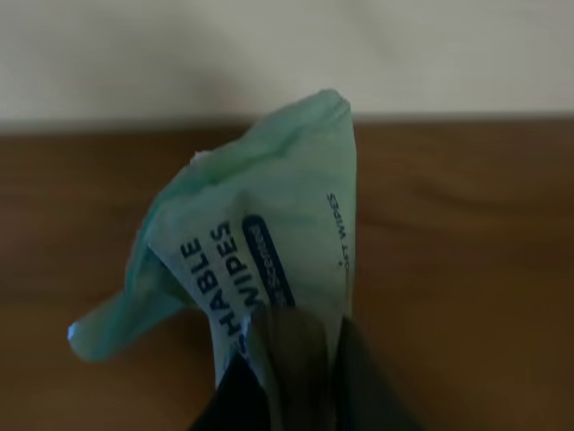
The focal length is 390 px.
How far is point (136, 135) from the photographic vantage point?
269mm

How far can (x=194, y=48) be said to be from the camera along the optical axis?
8.82 inches

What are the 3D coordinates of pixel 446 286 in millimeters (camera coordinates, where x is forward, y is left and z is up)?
(289, -120, -54)

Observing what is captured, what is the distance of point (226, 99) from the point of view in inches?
10.61

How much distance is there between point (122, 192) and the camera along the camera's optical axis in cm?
24.8

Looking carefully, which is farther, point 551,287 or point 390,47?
point 551,287

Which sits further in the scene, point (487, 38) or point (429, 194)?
point (429, 194)

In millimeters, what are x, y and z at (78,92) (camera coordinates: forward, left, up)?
(235, 127, 74)

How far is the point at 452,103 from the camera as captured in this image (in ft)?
1.115

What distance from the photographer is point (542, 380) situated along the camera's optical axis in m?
0.279

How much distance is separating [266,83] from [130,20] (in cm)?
9.3

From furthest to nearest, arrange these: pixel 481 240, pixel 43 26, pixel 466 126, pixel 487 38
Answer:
1. pixel 466 126
2. pixel 481 240
3. pixel 487 38
4. pixel 43 26

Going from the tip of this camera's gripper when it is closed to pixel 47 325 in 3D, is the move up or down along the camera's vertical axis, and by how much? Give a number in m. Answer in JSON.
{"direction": "down", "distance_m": 0.023}

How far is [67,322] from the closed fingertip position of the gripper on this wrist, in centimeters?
16.6

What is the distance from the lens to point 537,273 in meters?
0.322

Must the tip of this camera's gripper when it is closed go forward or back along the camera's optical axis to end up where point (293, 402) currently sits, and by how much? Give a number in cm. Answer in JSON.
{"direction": "back", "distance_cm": 3.3}

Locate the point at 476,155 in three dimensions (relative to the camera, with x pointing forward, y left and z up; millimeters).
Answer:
(364, -180, 57)

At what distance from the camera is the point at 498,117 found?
1.261ft

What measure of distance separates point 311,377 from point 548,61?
361mm

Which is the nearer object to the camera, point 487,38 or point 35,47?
point 35,47

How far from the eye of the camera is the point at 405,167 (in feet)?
1.084

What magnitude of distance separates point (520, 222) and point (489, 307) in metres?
0.098

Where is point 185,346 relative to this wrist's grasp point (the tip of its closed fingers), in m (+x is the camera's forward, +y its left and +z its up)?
(0.125, 0.058, -0.040)

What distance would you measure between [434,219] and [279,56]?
0.177 m

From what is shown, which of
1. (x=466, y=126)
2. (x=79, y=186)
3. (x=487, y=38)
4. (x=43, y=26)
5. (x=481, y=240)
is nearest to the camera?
(x=43, y=26)

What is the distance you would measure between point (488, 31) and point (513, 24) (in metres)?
0.018

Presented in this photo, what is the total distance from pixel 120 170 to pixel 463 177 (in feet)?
0.928
